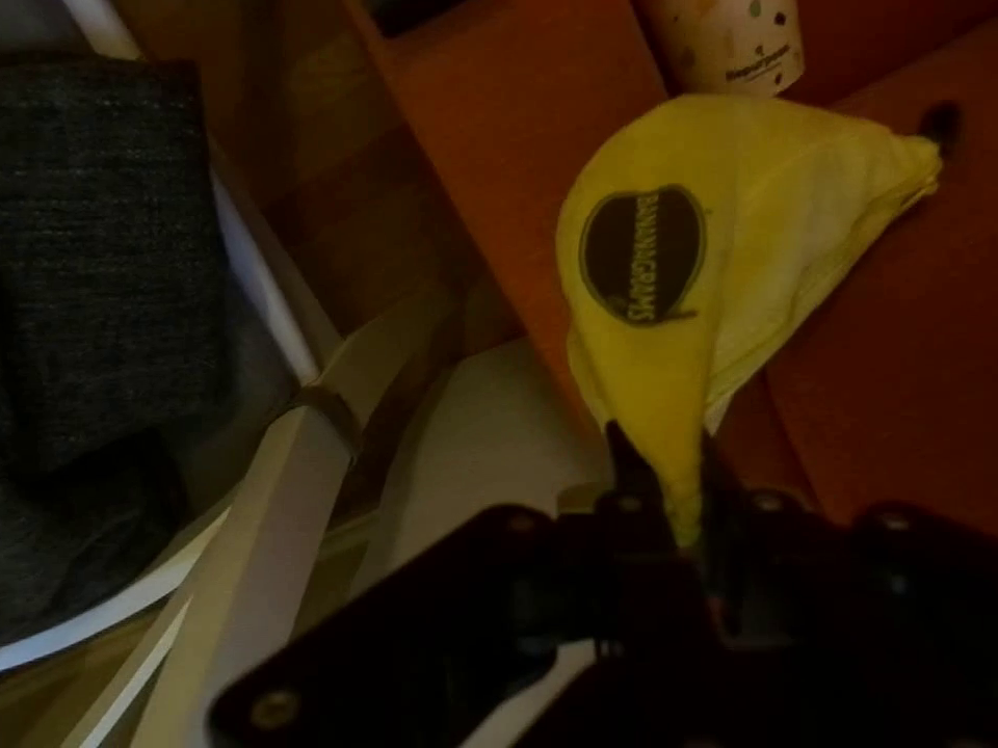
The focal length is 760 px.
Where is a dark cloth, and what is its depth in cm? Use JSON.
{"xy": [40, 336], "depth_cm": 41.0}
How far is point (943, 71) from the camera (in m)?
0.380
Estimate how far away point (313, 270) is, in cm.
99.6
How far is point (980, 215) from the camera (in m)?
0.266
